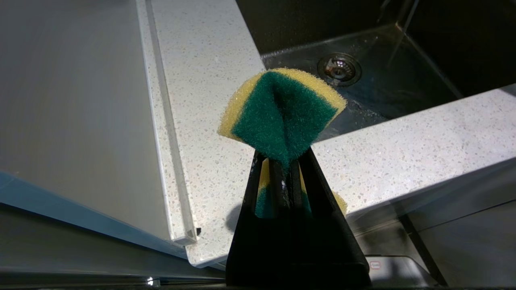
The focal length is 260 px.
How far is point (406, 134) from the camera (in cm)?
35.7
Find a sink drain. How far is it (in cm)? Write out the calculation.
Position in the image: (339, 69)
Edge pixels: (317, 69), (360, 69)
Apparent size = 360 − 317 = 43 px
Physical size ≈ 11.6 cm
Distance from the camera = focal length × physical size ÷ apparent size = 260 × 11.6 ÷ 43 = 70.1 cm
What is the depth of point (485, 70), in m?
0.585
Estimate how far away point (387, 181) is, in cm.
32.3
